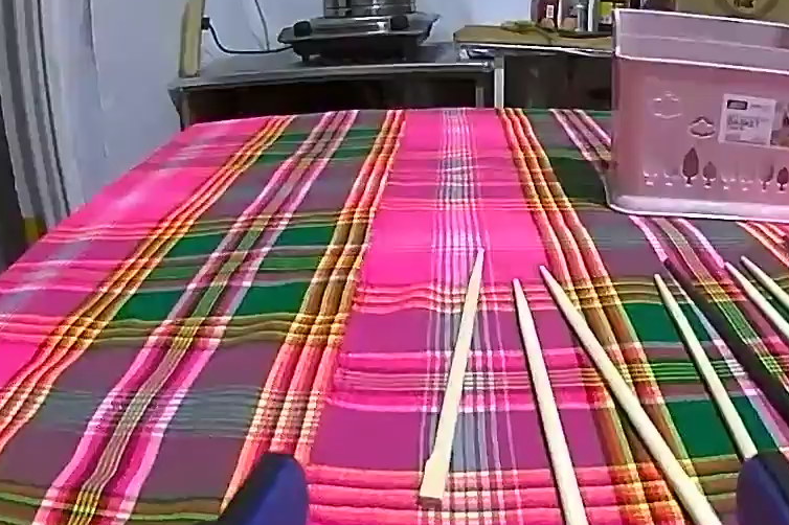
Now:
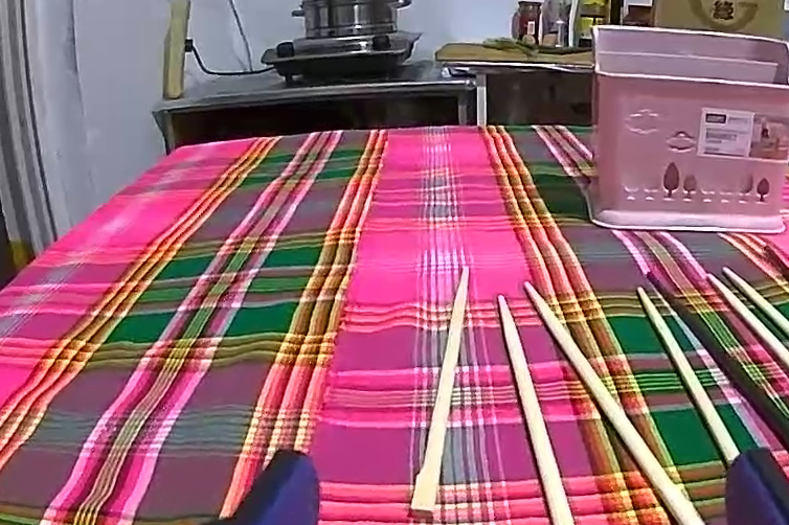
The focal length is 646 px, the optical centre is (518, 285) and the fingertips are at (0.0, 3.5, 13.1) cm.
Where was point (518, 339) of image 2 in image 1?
[532, 324]
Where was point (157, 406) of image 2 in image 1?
[164, 385]
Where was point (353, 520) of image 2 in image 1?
[360, 506]
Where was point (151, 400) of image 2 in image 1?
[157, 379]
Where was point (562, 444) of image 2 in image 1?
[575, 433]
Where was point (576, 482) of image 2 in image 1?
[588, 472]
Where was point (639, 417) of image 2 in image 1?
[654, 407]
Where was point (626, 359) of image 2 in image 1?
[641, 347]
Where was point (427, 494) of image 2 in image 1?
[436, 481]
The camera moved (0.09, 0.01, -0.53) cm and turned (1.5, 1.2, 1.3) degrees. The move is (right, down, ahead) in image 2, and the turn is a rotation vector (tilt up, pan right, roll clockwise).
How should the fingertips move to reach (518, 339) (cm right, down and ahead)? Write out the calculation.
Same point in image 1: (532, 324)
Lens distortion: small
Corrected for the turn = (532, 324) rotated by (-1.5, -1.2, -1.3) degrees = (520, 341)
Parallax in x = 520 - 518 = 2 px, too small to triangulate
Depth ≈ 30.6 cm
Right of the camera = (x - centre x) × depth / focal length = (518 - 518) × 30.6 / 646 = 0.0 cm
Down from the camera = (y - centre y) × depth / focal length = (339 - 285) × 30.6 / 646 = 2.6 cm
Offset = (right, down, depth) - fingertips = (0.0, 2.6, 30.6) - (0.0, 3.5, 13.1) = (0.0, -0.9, 17.5) cm
Is that point where the fingertips would close? no
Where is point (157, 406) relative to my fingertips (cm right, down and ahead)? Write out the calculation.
Same point in image 1: (164, 385)
Lens distortion: too large to triangulate
Depth ≈ 24.7 cm
Right of the camera ≈ -15.8 cm
Down from the camera ≈ 5.3 cm
Offset = (right, down, depth) - fingertips = (-15.8, 5.3, 24.7) - (0.0, 3.5, 13.1) = (-15.8, 1.8, 11.6) cm
Is that point where the fingertips would close? no
